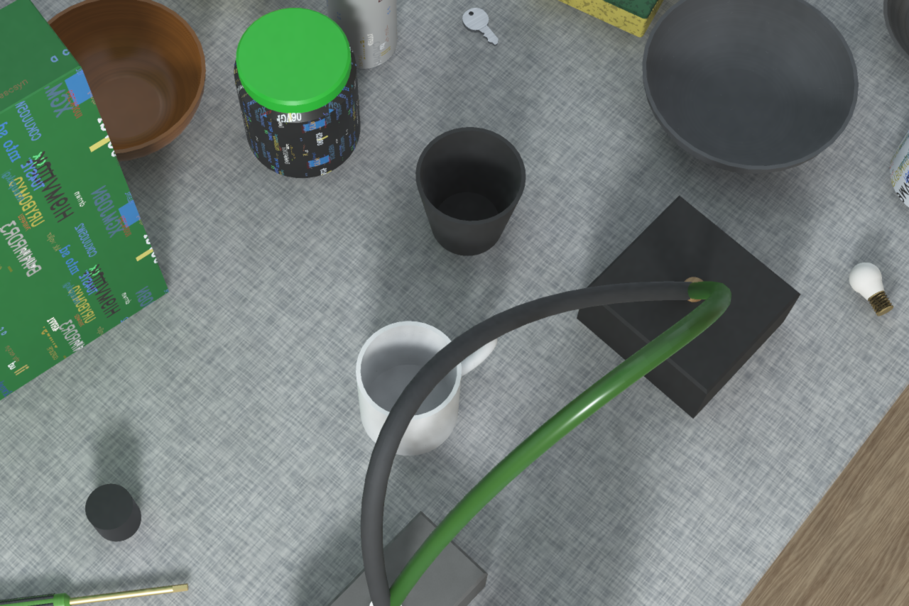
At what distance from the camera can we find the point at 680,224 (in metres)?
1.033

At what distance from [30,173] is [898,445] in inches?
52.17

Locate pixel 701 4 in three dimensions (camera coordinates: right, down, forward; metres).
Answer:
(0.192, -0.232, 1.129)

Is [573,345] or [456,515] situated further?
[573,345]

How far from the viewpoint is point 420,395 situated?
31.79 inches

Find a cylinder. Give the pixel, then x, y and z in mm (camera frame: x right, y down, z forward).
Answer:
(113, 512), at (-227, 139, 965)

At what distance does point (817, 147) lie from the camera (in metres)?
1.089

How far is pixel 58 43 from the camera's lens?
30.95 inches

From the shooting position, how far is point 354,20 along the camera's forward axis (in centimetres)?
107.6

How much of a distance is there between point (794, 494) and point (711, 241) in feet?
0.613

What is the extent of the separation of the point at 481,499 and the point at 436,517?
20.7 cm

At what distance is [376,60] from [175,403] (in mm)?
310

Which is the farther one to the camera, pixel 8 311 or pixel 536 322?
pixel 536 322

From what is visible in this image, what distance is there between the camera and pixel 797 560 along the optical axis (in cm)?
178.8

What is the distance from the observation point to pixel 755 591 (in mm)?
1772

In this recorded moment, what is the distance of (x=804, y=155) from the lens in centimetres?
109.0

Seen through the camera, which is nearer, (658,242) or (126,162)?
(658,242)

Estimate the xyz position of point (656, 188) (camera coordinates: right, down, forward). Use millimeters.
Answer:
(154, -87, 1108)

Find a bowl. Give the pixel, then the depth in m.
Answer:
[135, 69], 1.130 m
